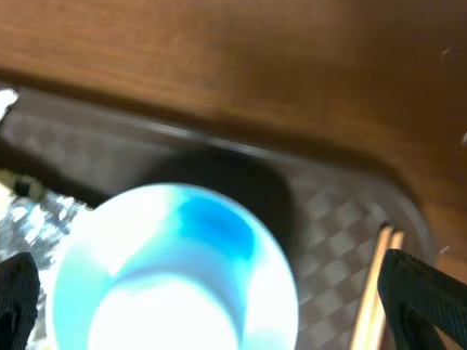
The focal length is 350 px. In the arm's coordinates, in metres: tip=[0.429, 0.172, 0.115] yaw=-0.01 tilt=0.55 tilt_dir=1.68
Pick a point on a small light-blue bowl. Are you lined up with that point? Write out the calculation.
Small light-blue bowl: at (173, 279)
Spot straight below the gripper: (209, 252)
Error right in the image ≈ -0.012 m
Error up in the image ≈ -0.007 m
Image right, in the arm's axes = (cos(yaw), sin(yaw)) = (cos(-0.01), sin(-0.01)) = (1.000, -0.010)
Image up, in the arm's axes = (-sin(yaw), cos(yaw)) = (0.010, 1.000)
Move = error right × image right + error up × image up = -0.012 × (1.000, -0.010) + (-0.007) × (0.010, 1.000) = (-0.012, -0.007) m
Goal = tip + move = (0.429, 0.172) + (-0.012, -0.007) = (0.417, 0.165) m
Distance to move = √((-0.012)² + (-0.007)²) = 0.014 m
Lined up (within 0.02 m)? 0.014 < 0.02, so yes
